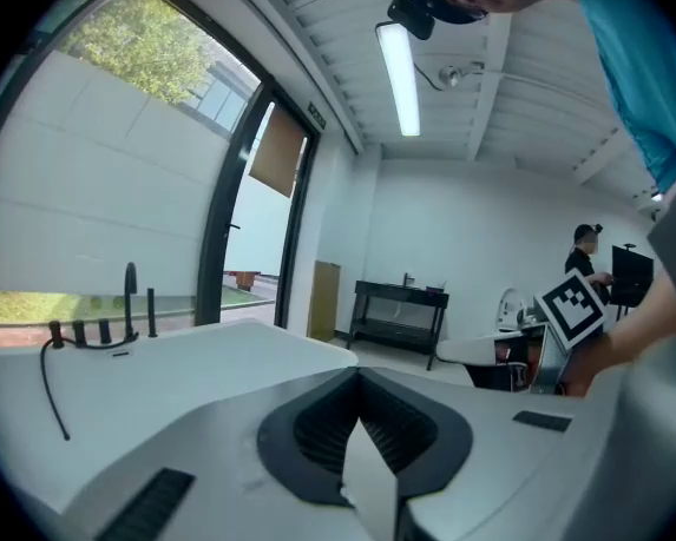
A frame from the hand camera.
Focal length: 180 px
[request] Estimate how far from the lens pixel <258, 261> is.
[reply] 5.5 ft
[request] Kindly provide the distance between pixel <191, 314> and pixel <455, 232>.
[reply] 9.4 ft
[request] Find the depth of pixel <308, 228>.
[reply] 6.5 ft
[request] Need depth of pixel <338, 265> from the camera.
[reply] 7.8 ft
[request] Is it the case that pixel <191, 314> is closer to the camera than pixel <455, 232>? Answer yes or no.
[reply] yes
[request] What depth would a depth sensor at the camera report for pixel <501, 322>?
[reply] 5.1 ft
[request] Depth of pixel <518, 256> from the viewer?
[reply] 5.3 ft
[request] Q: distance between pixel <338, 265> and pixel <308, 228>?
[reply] 2.1 ft
